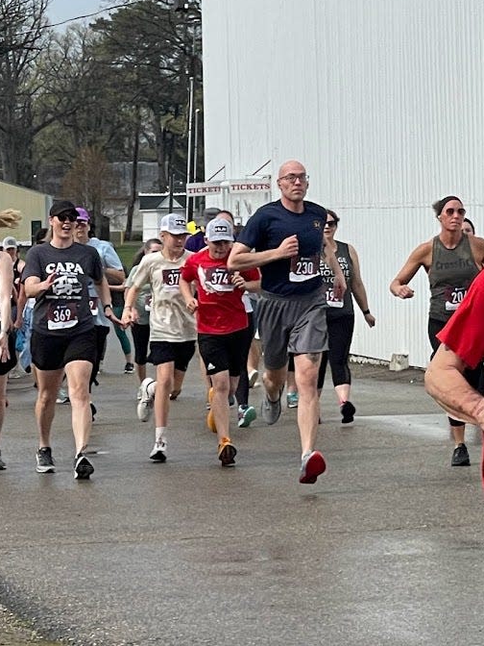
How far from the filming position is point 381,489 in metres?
11.0

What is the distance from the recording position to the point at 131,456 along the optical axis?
13455mm

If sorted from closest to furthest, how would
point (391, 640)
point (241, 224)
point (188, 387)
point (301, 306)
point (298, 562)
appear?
point (391, 640) → point (298, 562) → point (301, 306) → point (188, 387) → point (241, 224)

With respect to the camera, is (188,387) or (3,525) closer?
(3,525)

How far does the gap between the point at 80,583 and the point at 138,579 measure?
29 cm

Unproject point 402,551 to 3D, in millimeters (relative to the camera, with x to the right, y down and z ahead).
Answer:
(848, 1203, 8854)

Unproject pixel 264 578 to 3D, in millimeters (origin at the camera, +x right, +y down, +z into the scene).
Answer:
(111, 1248, 8232)

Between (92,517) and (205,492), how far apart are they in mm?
1105

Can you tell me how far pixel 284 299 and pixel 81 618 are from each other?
4.52m

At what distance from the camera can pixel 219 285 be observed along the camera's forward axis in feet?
41.9

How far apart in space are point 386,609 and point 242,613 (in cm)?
64

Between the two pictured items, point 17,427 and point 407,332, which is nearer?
point 17,427

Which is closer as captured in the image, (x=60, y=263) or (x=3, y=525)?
(x=3, y=525)

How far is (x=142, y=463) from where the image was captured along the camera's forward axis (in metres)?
12.9

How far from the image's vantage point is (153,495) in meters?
11.1

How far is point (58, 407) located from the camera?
710 inches

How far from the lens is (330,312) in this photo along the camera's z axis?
1524 centimetres

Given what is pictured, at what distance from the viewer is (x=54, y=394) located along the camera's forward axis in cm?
1249

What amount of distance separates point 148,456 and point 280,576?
5.20m

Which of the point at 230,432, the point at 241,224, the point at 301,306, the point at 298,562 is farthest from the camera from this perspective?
the point at 241,224

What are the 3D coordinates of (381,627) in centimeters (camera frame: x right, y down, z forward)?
(59, 129, 711)

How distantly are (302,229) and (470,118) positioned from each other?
9727 millimetres

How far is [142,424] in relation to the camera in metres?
16.0
